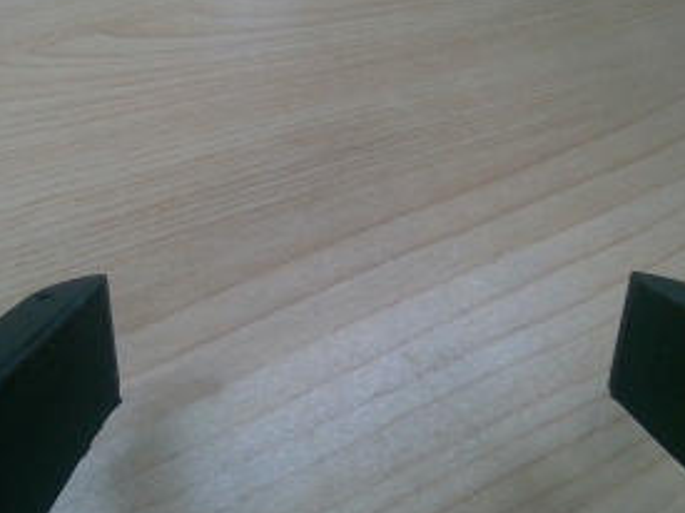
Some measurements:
1. If you measured from the camera, would the spot at (63, 447) or the spot at (494, 404) be closer?
The spot at (63, 447), I think.
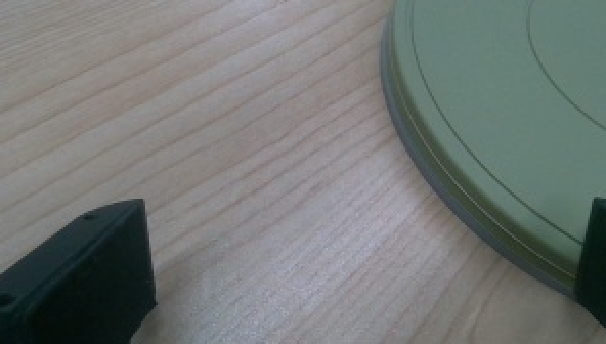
2. If you measured from the camera, would the spot at (492, 275) or the spot at (232, 74) be closer?
The spot at (492, 275), I think.
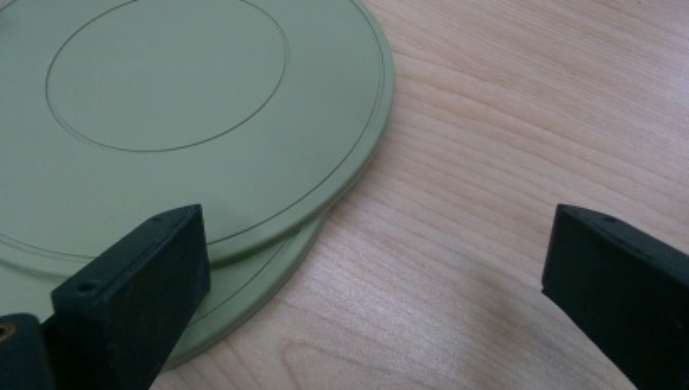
3. If you measured from the camera, would the spot at (397, 112) or the spot at (428, 340) be closer?
The spot at (428, 340), I think.
